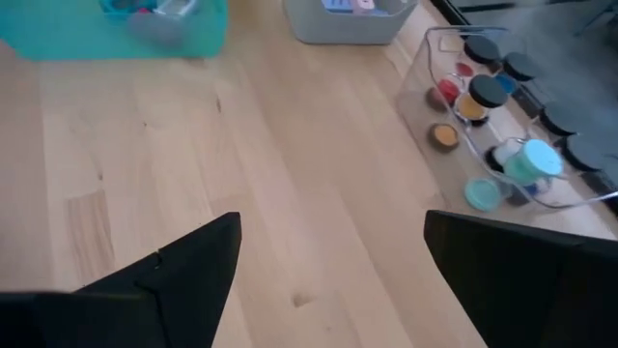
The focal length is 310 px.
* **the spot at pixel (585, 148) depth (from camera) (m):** 0.34
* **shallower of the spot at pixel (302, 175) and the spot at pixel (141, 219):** spot at pixel (141, 219)
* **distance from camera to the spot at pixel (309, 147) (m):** 0.39
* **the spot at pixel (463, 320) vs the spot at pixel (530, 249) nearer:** spot at pixel (530, 249)
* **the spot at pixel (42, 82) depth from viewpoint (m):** 0.36
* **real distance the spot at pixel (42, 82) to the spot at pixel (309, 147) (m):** 0.32
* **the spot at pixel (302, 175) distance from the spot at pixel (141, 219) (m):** 0.18
